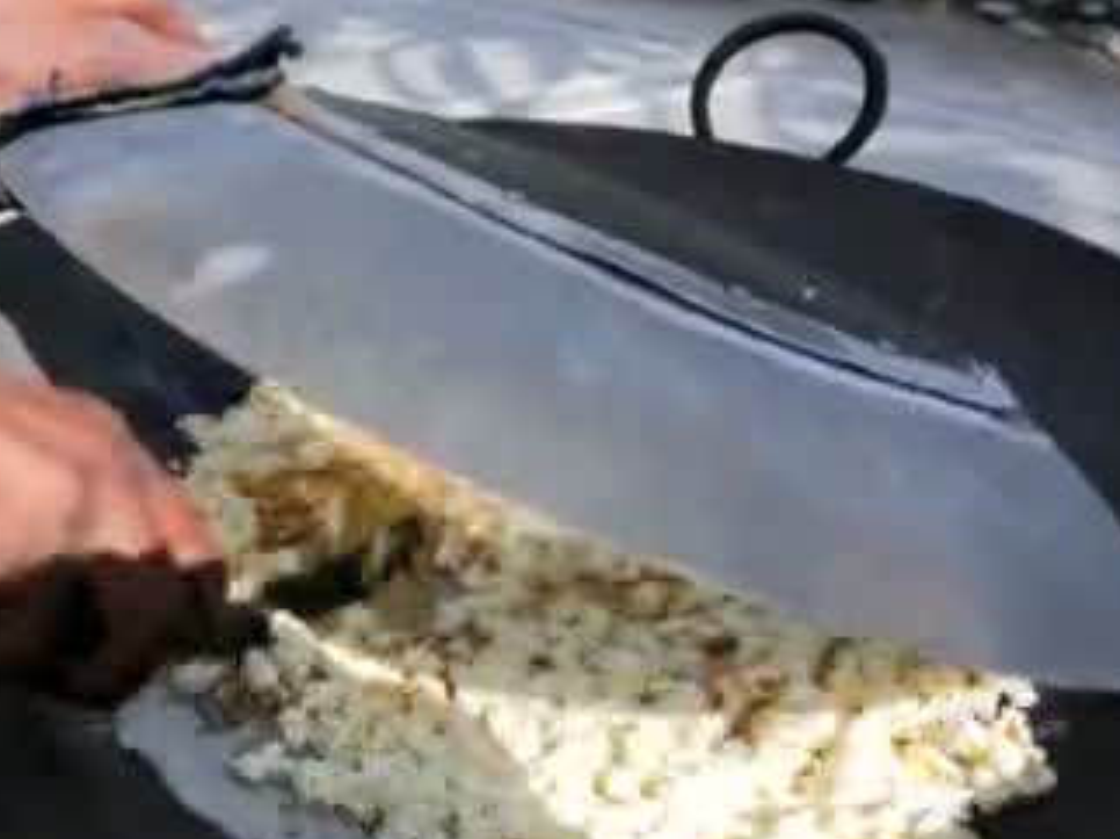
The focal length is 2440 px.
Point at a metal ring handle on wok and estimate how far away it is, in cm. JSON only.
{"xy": [798, 29], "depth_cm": 111.6}
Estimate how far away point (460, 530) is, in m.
1.043
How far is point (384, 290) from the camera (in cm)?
78.6
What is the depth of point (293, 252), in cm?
79.9
